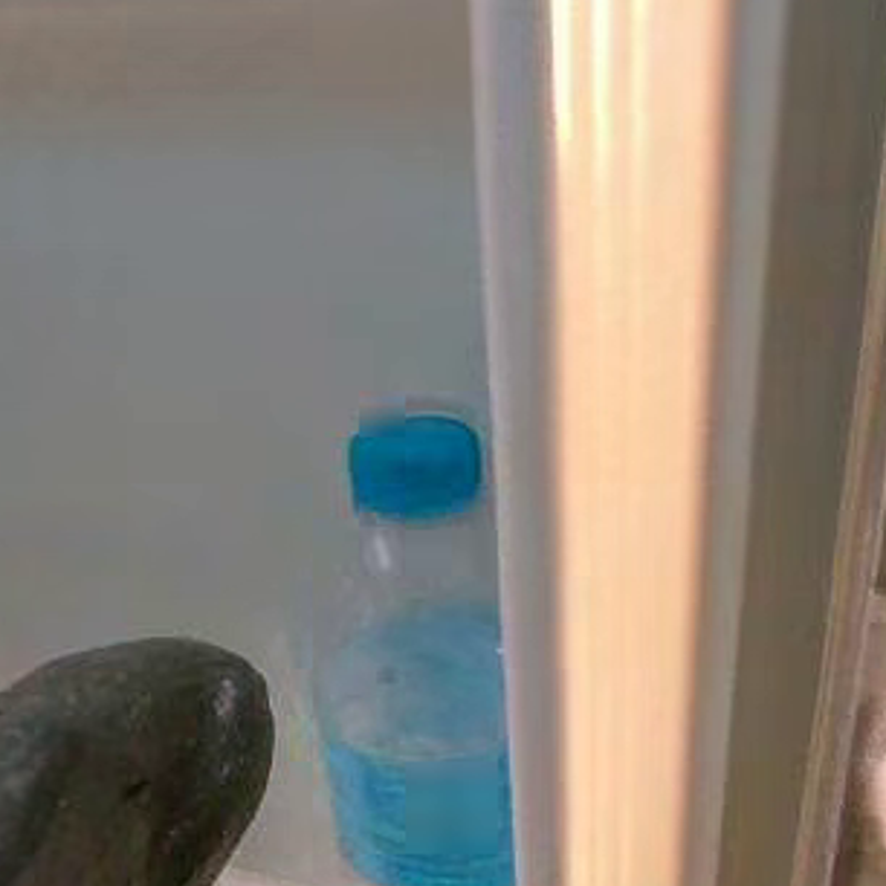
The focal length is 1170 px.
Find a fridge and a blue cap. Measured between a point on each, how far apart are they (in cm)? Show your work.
Fridge: at (551, 209), depth ≈ 16.9 cm
Blue cap: at (412, 461), depth ≈ 25.1 cm
Difference in the image plane ≈ 3.7 cm
Depth difference = 25.1 − 16.9 = 8.2 cm
Straight-line distance = √(difference in the image plane² + depth difference²) = √(3.7² + 8.2²) = 9.0 cm
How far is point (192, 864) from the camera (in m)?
0.09
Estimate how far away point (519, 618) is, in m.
0.20
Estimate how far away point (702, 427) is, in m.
0.24
